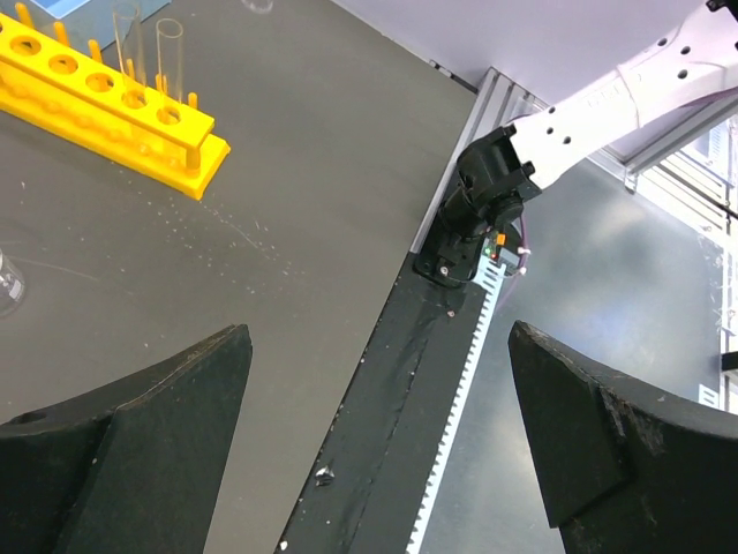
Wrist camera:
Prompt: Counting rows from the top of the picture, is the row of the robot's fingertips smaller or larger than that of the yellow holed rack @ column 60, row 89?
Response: larger

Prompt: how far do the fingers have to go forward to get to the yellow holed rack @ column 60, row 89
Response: about 29.6 centimeters

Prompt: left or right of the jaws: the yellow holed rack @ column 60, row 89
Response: left

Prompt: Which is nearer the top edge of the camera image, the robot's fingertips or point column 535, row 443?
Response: the robot's fingertips

